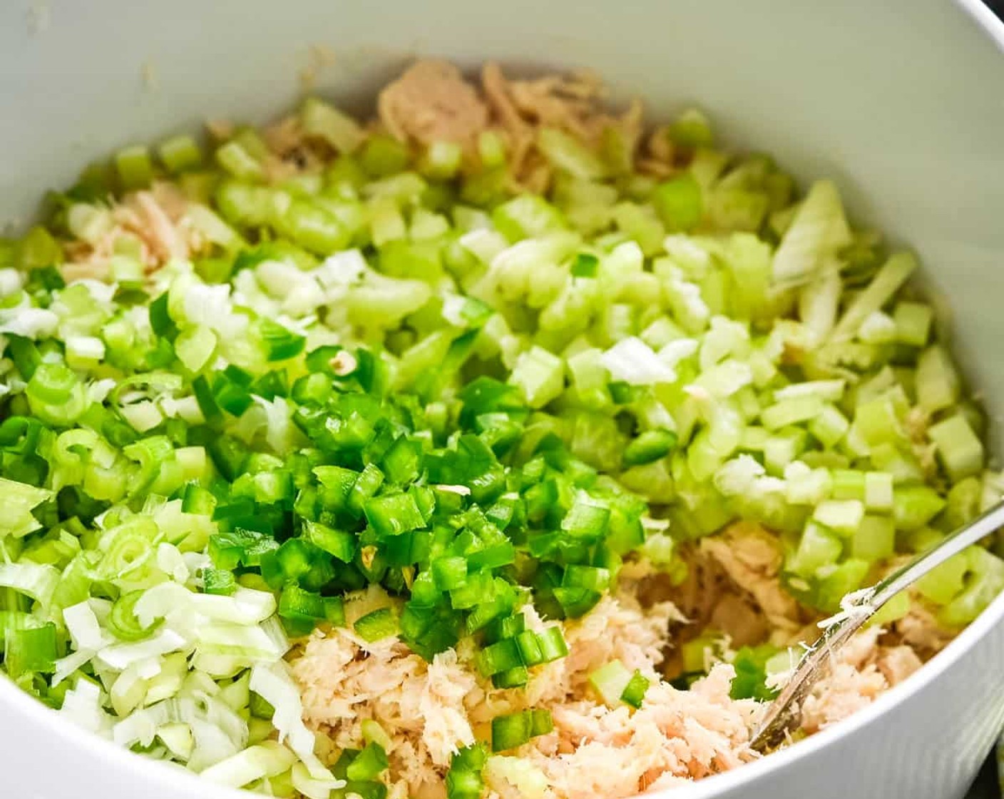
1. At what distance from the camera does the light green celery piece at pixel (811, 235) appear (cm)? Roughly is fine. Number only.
46
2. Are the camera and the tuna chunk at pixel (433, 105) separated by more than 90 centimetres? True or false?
False
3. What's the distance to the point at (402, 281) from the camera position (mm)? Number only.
453
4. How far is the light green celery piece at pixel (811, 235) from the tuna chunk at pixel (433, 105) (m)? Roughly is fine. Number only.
0.10
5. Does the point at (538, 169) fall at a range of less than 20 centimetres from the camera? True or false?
False
